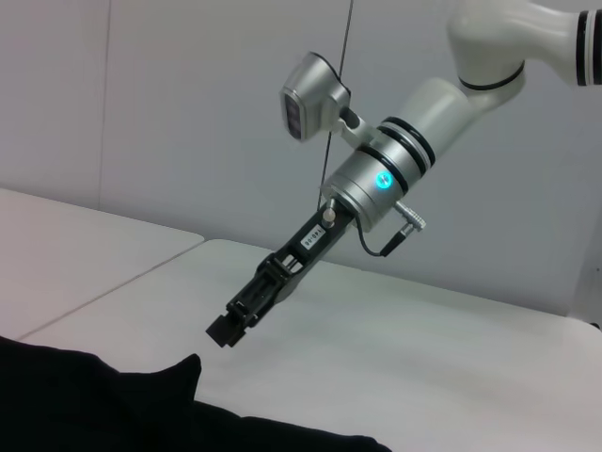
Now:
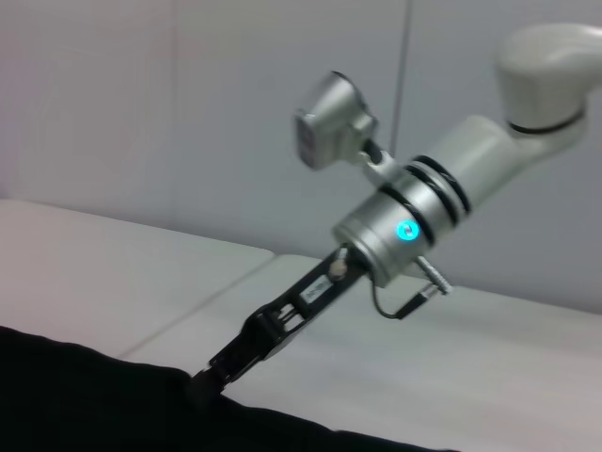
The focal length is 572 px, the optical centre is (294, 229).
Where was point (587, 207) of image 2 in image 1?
[513, 201]
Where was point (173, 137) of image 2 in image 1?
[100, 112]
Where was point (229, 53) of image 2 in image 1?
[162, 25]
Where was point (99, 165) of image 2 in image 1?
[18, 137]
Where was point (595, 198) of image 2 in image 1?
[521, 192]
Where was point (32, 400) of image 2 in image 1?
out of view
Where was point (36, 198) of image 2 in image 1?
out of view
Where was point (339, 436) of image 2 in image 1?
[250, 423]
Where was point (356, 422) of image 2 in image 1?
[272, 409]
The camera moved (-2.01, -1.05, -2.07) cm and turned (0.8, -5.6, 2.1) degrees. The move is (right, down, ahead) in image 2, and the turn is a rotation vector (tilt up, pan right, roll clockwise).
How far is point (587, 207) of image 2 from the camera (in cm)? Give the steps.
In image 1: (513, 201)
Lens distortion: small
With the camera's turn undone = (513, 201) rotated by (-0.8, 5.6, -2.1) degrees = (579, 199)
Shift in x = 579 - 587 = -8 px, too small to triangulate
Depth ~ 80.4 cm
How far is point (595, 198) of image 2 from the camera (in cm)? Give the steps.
In image 1: (521, 192)
Lens distortion: small
With the camera's turn undone = (521, 192) rotated by (-0.8, 5.6, -2.1) degrees = (587, 189)
Shift in y = 189 - 198 = -9 px, too small to triangulate
Depth ~ 79.9 cm
